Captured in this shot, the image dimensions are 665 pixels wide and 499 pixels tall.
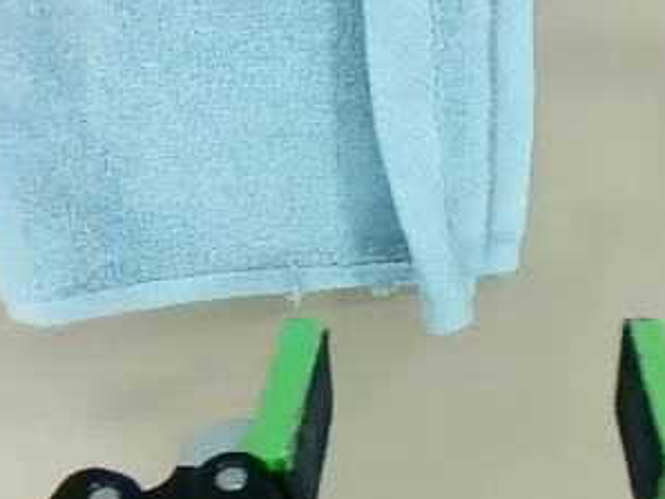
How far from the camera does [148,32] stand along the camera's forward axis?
0.694 ft

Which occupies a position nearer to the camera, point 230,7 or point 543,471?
point 230,7

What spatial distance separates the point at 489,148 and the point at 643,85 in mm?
53

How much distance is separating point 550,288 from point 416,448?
0.239ft

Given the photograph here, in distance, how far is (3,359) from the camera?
0.250 m

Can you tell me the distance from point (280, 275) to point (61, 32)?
0.094 meters

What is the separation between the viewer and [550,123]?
0.766 ft

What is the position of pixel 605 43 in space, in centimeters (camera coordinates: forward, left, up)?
(22.5, -8.0, 6.1)

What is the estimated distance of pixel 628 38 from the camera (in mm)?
225

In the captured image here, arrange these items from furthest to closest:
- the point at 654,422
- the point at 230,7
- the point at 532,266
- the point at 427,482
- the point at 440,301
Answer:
the point at 427,482, the point at 532,266, the point at 440,301, the point at 230,7, the point at 654,422

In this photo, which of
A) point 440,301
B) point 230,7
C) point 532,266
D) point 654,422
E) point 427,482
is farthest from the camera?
point 427,482

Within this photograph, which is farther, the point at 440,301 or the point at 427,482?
the point at 427,482

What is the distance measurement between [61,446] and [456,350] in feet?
0.453

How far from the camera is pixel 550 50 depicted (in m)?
0.224

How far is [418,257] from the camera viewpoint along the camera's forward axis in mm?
226

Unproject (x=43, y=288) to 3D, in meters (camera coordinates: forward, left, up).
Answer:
(0.221, 0.082, -0.012)

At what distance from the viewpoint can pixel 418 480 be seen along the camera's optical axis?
281 mm

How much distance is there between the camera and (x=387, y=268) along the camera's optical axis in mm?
242

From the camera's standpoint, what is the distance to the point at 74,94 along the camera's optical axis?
0.707ft

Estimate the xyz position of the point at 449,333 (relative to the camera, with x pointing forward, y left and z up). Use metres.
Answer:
(0.258, -0.037, -0.027)

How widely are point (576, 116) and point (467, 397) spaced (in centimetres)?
10.1

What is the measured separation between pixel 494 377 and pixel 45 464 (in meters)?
0.158

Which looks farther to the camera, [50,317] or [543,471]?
[543,471]
